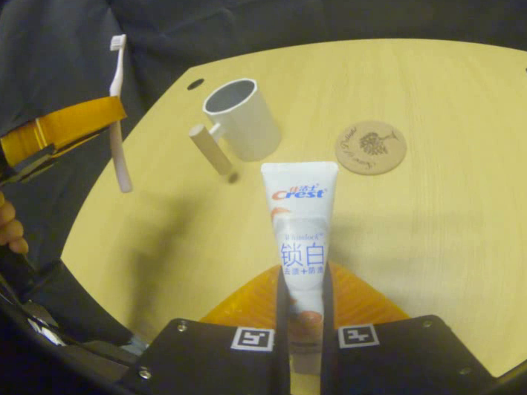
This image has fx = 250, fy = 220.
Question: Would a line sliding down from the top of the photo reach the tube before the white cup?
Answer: no

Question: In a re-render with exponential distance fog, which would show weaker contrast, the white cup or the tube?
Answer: the white cup

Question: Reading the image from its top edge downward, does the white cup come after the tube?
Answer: no

